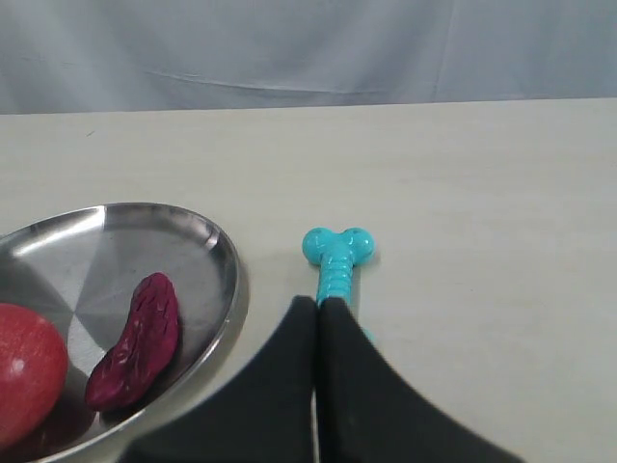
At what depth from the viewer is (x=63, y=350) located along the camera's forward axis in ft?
0.972

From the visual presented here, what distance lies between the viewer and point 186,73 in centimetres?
108.0

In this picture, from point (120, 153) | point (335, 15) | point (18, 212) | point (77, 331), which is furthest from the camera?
point (335, 15)

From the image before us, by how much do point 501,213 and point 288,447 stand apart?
42.9 cm

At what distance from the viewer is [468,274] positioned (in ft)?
1.252

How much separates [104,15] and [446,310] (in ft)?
3.218

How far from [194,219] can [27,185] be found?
24.7 centimetres

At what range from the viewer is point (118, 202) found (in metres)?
0.507

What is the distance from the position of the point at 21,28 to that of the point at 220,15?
0.430m

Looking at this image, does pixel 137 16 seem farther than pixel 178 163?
Yes

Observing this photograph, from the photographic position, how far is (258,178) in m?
0.527

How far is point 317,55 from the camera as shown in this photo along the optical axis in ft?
3.372

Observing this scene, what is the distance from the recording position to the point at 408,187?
0.491 meters

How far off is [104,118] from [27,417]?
524 mm

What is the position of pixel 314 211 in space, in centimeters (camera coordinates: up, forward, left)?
(0.1, 46.7, -0.7)

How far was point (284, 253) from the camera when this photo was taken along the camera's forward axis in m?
0.418

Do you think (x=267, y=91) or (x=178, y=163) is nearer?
(x=178, y=163)

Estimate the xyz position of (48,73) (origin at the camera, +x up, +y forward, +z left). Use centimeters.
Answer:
(31.3, 108.4, 58.4)

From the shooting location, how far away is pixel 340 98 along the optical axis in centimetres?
108.6

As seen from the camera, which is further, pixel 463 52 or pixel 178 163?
pixel 463 52

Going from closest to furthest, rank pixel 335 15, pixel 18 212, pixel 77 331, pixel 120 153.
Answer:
pixel 77 331
pixel 18 212
pixel 120 153
pixel 335 15

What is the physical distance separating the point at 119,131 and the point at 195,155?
15.1 centimetres

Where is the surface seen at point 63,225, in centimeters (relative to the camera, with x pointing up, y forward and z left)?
(-1.2, 45.6, 23.2)
